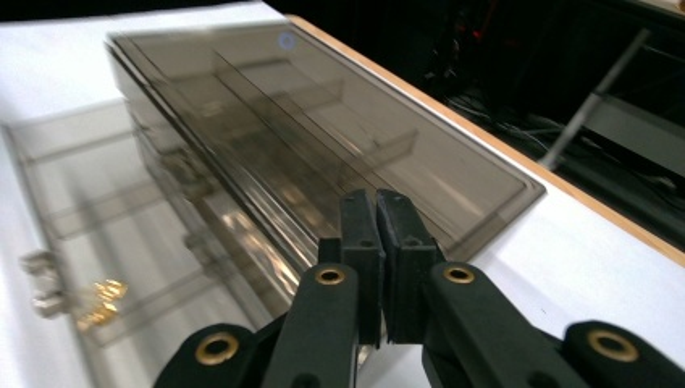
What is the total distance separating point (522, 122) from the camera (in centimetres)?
189.6

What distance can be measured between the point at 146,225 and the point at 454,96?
6.145 feet

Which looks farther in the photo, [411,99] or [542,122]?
[542,122]

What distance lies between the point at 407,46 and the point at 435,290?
1589 mm

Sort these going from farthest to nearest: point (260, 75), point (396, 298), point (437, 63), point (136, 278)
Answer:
point (437, 63), point (260, 75), point (136, 278), point (396, 298)

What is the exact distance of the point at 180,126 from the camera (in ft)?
0.534

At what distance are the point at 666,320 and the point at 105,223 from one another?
416 millimetres

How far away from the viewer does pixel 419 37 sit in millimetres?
1448

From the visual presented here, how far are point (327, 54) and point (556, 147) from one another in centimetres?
160.3

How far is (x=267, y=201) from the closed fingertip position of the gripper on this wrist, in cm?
4.5

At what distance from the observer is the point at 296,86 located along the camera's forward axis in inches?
11.02

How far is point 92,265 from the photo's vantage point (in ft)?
0.709

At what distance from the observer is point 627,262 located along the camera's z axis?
0.303m

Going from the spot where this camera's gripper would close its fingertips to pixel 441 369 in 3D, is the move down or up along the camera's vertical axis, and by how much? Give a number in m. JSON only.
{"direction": "down", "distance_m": 0.028}

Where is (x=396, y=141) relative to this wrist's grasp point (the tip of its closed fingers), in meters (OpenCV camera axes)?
(0.024, -0.038, 0.101)

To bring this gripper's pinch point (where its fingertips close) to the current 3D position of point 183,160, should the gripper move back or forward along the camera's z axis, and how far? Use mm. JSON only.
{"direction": "forward", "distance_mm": 56}

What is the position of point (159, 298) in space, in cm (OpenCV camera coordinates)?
(-10.9, 6.2, 20.9)

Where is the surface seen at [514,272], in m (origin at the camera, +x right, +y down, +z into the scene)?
(0.134, 0.061, 0.271)

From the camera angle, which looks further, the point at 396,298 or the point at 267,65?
the point at 267,65

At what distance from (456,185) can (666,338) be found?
0.205m

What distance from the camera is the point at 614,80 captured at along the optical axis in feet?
4.245

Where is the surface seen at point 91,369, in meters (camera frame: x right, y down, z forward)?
(-0.128, 0.090, 0.178)

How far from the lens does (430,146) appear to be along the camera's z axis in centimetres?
21.8

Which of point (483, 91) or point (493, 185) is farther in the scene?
point (483, 91)

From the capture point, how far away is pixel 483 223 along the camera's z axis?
15.2 centimetres

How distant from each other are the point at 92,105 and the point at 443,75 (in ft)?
5.554

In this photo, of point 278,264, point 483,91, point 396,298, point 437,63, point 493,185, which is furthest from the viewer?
point 483,91
